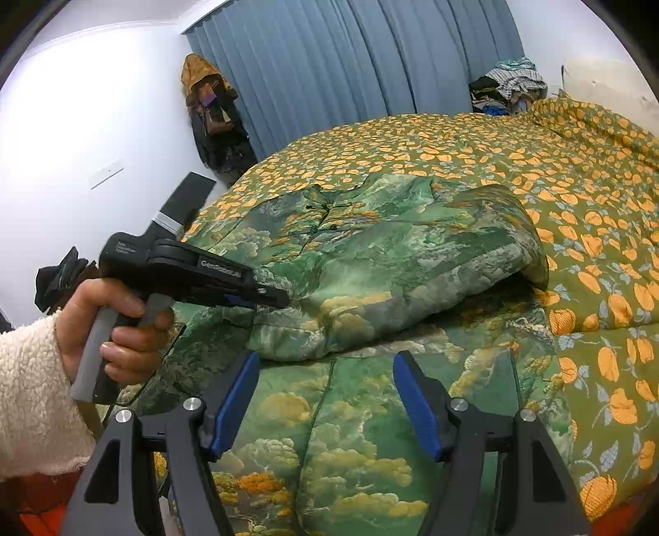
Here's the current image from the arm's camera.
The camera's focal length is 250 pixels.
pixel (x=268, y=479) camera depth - 12.1 centimeters
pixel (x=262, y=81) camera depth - 188.1 centimeters
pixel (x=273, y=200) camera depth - 53.0 centimeters
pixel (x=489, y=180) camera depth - 42.5 centimeters
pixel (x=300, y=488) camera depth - 11.3 centimeters
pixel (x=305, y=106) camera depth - 200.8 centimeters
